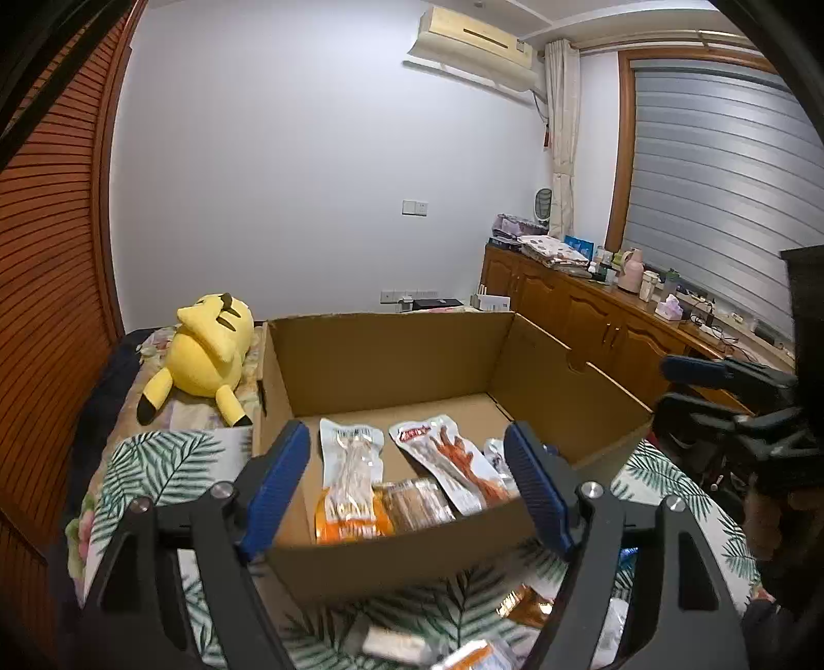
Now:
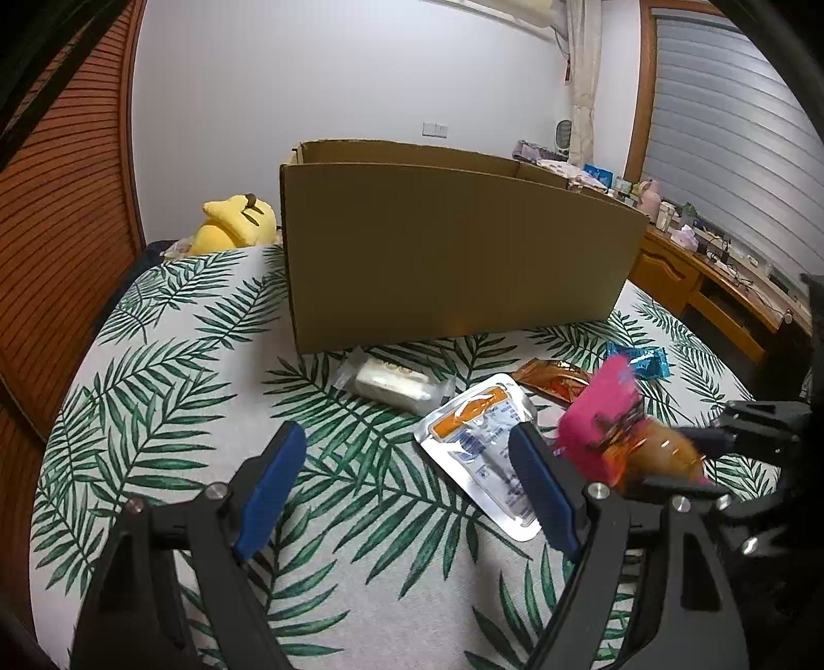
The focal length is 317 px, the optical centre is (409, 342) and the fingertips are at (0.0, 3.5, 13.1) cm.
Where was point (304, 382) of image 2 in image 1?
[313, 640]
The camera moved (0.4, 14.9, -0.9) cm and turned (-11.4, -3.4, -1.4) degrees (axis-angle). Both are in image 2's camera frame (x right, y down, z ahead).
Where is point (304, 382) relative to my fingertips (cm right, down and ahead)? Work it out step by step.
Same point in image 1: (313, 640)
Lens distortion: too large to triangulate
Depth by eye ≈ 18.7 cm
Right of the camera ≈ -6.5 cm
Down from the camera ≈ 2.5 cm
Offset = (right, down, depth) − fingertips = (-6.5, 2.5, 18.7) − (0.0, 3.5, 13.1) = (-6.5, -1.0, 5.6) cm
Between the fingers? no
